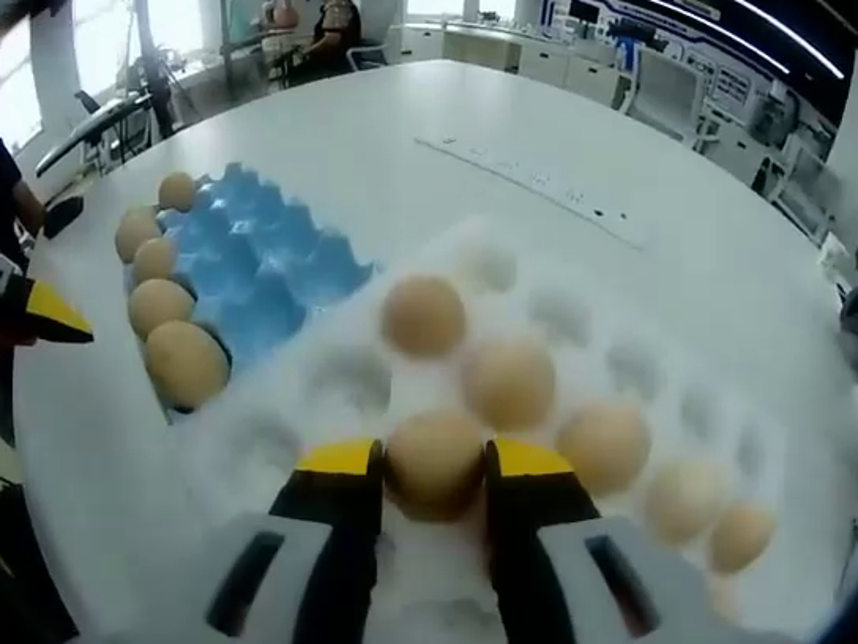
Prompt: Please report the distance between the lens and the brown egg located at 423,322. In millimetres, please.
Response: 151 mm

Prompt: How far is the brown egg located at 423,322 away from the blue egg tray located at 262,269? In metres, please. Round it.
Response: 0.10 m

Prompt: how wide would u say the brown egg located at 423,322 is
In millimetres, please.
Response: 41 mm

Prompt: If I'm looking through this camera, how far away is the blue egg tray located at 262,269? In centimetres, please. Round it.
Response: 18 cm

